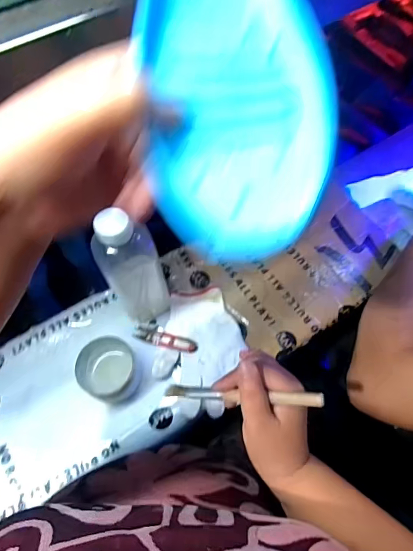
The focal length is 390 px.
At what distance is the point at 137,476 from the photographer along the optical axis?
0.38 m

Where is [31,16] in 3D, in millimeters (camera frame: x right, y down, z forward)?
(-132, -195, 296)

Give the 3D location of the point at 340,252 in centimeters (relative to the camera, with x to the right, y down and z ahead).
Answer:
(23.1, -4.0, 68.1)

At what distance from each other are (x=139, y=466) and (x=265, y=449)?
0.14 m

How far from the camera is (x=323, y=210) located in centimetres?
71.0

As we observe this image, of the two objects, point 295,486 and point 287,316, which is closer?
point 295,486

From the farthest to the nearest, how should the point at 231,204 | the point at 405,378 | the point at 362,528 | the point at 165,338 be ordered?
1. the point at 165,338
2. the point at 405,378
3. the point at 362,528
4. the point at 231,204

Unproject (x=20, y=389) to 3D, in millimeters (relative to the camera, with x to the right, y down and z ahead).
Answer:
(-277, 170, 586)

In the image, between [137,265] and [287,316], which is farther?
[287,316]

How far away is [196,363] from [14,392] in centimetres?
27.4

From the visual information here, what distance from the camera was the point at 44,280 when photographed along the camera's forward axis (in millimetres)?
730

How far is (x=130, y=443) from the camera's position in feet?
1.78

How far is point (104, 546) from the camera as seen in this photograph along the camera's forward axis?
23.2cm

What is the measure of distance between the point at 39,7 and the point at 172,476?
41.9cm

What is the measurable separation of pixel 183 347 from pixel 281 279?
0.645 ft

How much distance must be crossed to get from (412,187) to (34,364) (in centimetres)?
72.3

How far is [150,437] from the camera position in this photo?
1.788 ft

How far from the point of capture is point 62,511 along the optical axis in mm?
258

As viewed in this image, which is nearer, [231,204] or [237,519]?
[231,204]

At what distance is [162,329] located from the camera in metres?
0.62

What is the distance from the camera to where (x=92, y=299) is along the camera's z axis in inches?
25.52

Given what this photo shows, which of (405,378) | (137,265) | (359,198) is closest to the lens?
(405,378)

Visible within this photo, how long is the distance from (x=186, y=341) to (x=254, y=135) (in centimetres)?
44.1
